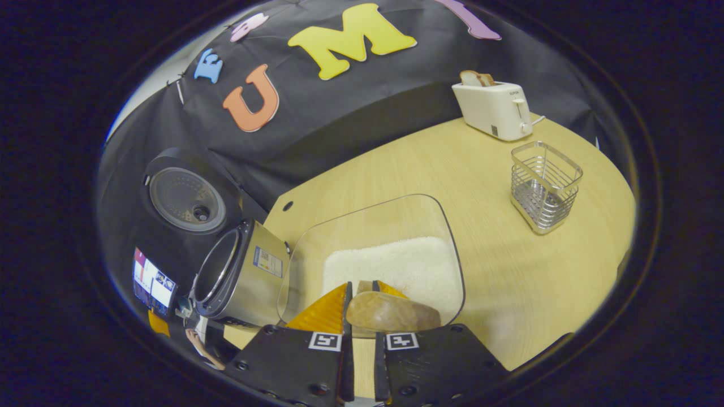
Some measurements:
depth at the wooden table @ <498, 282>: 17 cm
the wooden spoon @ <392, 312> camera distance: 10 cm
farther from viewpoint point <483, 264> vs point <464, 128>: point <464, 128>
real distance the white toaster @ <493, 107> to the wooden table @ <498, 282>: 41 cm
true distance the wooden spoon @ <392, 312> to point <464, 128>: 61 cm
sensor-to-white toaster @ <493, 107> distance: 26 cm
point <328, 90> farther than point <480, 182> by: 18 cm
